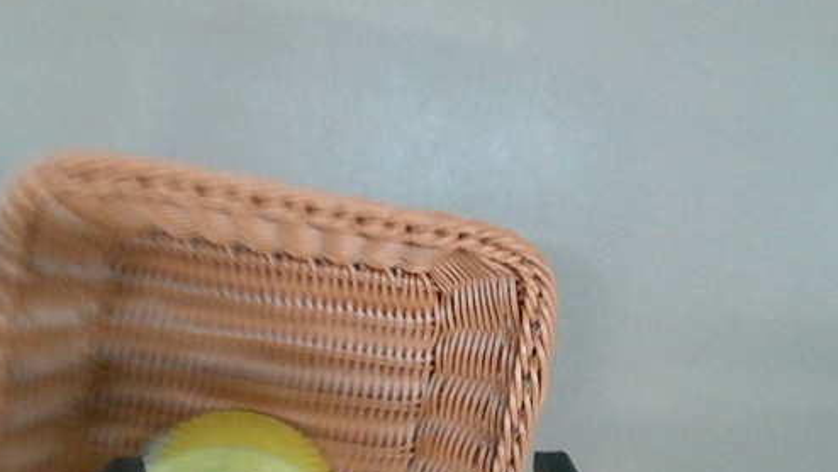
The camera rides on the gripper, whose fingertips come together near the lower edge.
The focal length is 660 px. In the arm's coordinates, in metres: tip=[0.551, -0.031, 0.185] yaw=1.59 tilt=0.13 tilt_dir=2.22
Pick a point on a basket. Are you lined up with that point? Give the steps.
Basket: at (516, 325)
Spot straight below the gripper: (323, 331)
Error right in the image ~ 0.086 m
Error up in the image ~ 0.008 m
Image right, in the arm's axes = (cos(yaw), sin(yaw)) = (cos(1.59), sin(1.59)) = (-0.019, 1.000)
Image up, in the arm's axes = (-sin(yaw), cos(yaw)) = (-1.000, -0.019)
Move = error right * image right + error up * image up = 0.086 * (-0.019, 1.000) + 0.008 * (-1.000, -0.019) = (-0.010, 0.086) m
Target = tip + move = (0.551, -0.031) + (-0.010, 0.086) = (0.541, 0.055) m
Distance to move = sqrt((-0.010)**2 + 0.086**2) = 0.087 m
Lined up (within 0.02 m)? 0.087 >= 0.02, so no
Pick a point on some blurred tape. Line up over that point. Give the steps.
Blurred tape: at (272, 455)
Spot straight below the gripper: (323, 331)
Error right in the image ~ -0.026 m
Error up in the image ~ -0.052 m
Image right, in the arm's axes = (cos(yaw), sin(yaw)) = (cos(1.59), sin(1.59)) = (-0.019, 1.000)
Image up, in the arm's axes = (-sin(yaw), cos(yaw)) = (-1.000, -0.019)
Move = error right * image right + error up * image up = -0.026 * (-0.019, 1.000) + (-0.052) * (-1.000, -0.019) = (0.052, -0.025) m
Target = tip + move = (0.551, -0.031) + (0.052, -0.025) = (0.603, -0.056) m
Distance to move = sqrt(0.052**2 + (-0.025)**2) = 0.058 m
Lined up before moving (within 0.02 m)? 0.058 >= 0.02, so no
